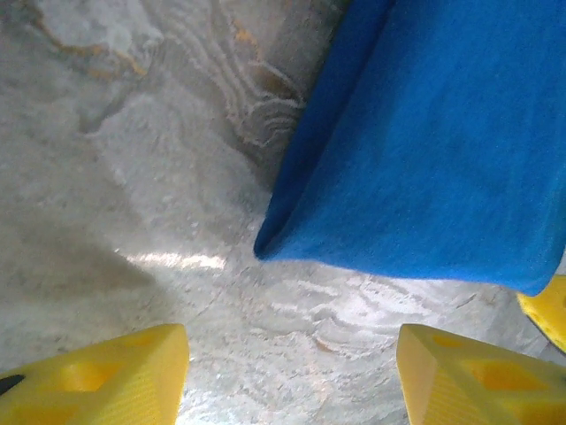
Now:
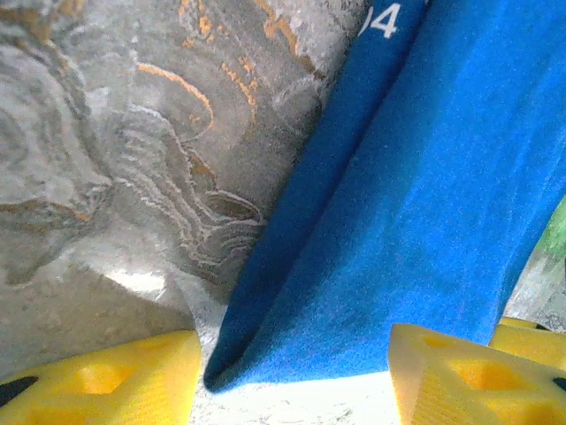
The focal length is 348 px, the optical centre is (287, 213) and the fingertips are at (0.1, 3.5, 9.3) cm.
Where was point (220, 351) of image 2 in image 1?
[265, 231]
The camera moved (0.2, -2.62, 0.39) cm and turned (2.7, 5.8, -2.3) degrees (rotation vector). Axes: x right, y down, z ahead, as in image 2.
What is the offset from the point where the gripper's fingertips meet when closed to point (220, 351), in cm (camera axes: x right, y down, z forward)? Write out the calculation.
In image 1: (265, 231)
Lens distortion: small
With the camera's turn undone = (265, 231) rotated by (-2.7, -5.8, 2.3) degrees = (228, 246)
Disparity in y = 246 - 351 = -105 px
Pixels from centre = 246 - 213 = 33 px
Depth = (focal length * move down - pixels from centre * move ahead) / disparity = (348 * (-2.62) - 33 * 0.39) / (-105) = (-911.76 - 12.87) / (-105) = -924.63 / (-105) = 8.8 cm
Right of the camera = (x - centre x) * depth / focal length = (220 - 287) * 8.8 / 348 = -1.7 cm
Down from the camera = (y - centre y) * depth / focal length = (351 - 213) * 8.8 / 348 = 3.5 cm
Offset = (right, down, depth) - fingertips = (-1.7, 3.5, 8.8) - (0.1, 3.5, 9.3) = (-1.8, 0.0, -0.5) cm
Would the fingertips close on that exact spot? yes
